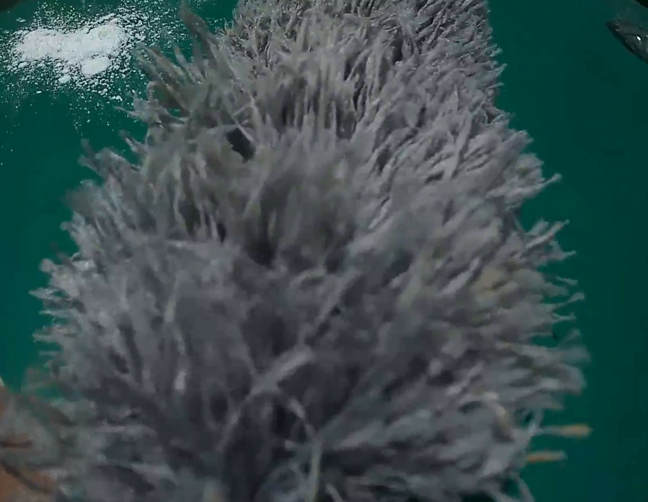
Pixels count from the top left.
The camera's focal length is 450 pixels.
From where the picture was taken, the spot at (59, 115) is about 7.8 in away.
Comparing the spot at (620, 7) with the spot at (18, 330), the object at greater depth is the spot at (620, 7).
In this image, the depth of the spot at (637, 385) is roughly 5.1 in.
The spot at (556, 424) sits 4.7 in from the camera.
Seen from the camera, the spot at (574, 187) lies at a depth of 7.1 in.
